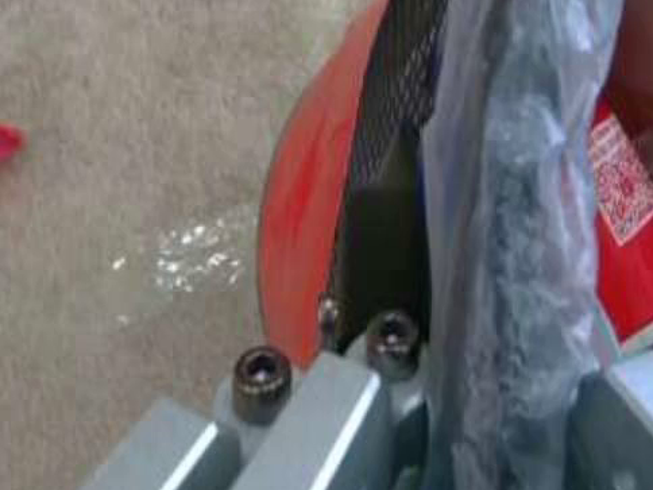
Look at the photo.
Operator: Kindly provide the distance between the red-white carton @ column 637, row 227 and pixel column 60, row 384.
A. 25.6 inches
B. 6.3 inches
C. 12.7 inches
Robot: C
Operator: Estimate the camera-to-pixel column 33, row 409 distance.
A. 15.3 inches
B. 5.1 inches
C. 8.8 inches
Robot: A
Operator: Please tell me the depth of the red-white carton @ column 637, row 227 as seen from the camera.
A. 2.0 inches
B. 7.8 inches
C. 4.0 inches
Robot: B
